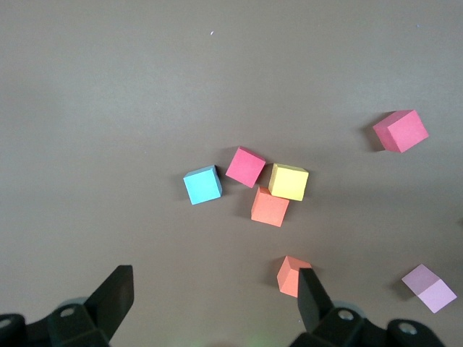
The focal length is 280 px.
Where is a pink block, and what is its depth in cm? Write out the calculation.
Location: (401, 130)
Opposite edges: (391, 114), (411, 147)
Span in the image = sqrt((411 - 391)^2 + (147 - 114)^2) = 39 px
Actual span ≈ 7.8 cm
Distance from the camera = focal length * actual span / span in the image = 280 * 7.8 / 39 = 56.0 cm
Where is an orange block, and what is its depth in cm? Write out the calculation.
Location: (288, 274)
Opposite edges: (284, 293), (299, 259)
Span in the image = sqrt((299 - 284)^2 + (293 - 259)^2) = 37 px
Actual span ≈ 8.2 cm
Distance from the camera = focal length * actual span / span in the image = 280 * 8.2 / 37 = 62.1 cm
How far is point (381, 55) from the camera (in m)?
0.562
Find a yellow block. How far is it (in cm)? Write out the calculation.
Location: (288, 180)
Opposite edges: (271, 178), (305, 185)
Span in the image = sqrt((305 - 271)^2 + (185 - 178)^2) = 35 px
Actual span ≈ 7.0 cm
Distance from the camera = focal length * actual span / span in the image = 280 * 7.0 / 35 = 56.0 cm
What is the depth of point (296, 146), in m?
0.602
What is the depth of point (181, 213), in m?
0.638
